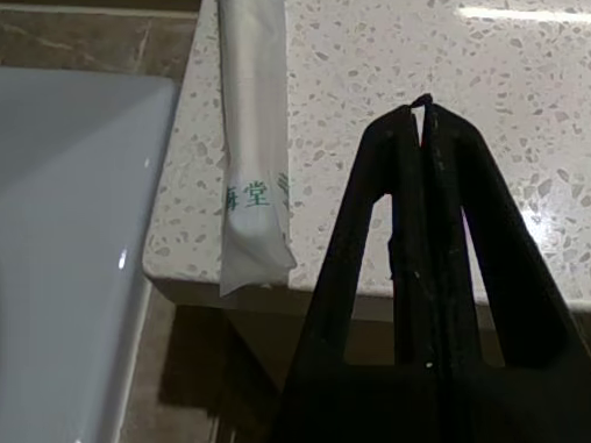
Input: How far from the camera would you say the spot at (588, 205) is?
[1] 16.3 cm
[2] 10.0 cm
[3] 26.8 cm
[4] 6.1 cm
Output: [3]
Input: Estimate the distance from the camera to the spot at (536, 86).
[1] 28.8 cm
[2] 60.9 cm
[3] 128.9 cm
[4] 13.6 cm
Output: [1]
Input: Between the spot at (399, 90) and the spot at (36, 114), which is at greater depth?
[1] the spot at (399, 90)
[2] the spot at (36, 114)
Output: [2]
